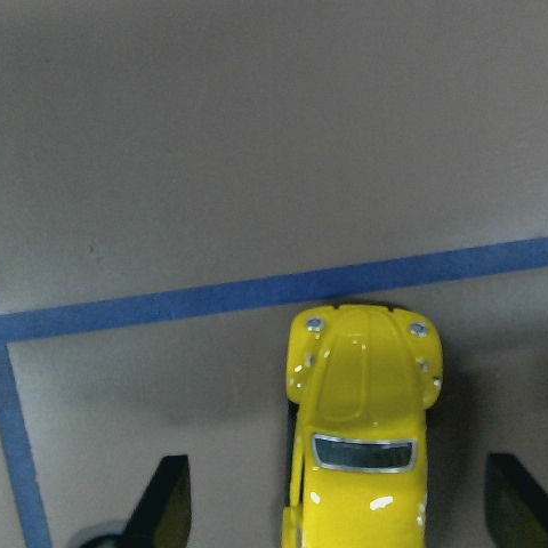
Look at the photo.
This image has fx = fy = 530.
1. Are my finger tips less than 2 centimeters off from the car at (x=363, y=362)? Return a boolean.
false
